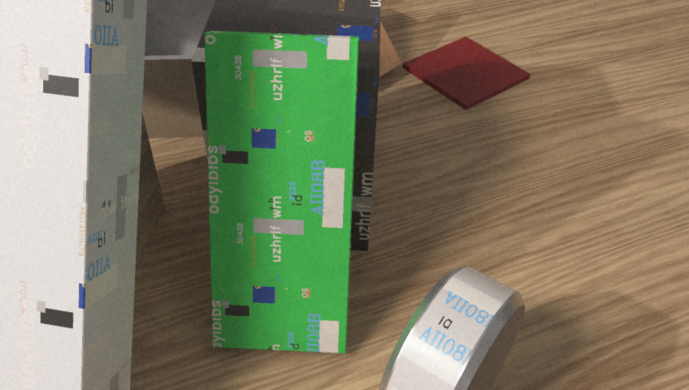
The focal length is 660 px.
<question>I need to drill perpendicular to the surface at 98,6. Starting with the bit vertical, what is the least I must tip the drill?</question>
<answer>90°</answer>
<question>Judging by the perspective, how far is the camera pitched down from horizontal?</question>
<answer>43°</answer>
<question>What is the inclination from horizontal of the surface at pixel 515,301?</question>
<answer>53°</answer>
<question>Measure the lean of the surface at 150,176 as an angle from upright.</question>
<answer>0°</answer>
